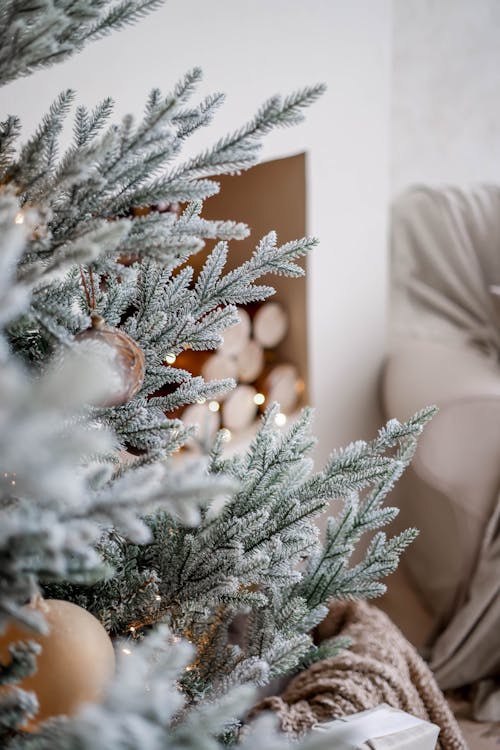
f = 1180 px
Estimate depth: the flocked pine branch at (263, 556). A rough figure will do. 102 cm from the camera.
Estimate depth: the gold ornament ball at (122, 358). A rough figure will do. 96 cm from the camera.
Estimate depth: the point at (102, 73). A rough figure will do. 129 cm from the camera.
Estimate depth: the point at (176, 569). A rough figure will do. 104 cm from the camera.
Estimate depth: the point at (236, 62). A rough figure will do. 145 cm from the camera.
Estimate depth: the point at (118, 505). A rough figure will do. 85 cm from the camera.
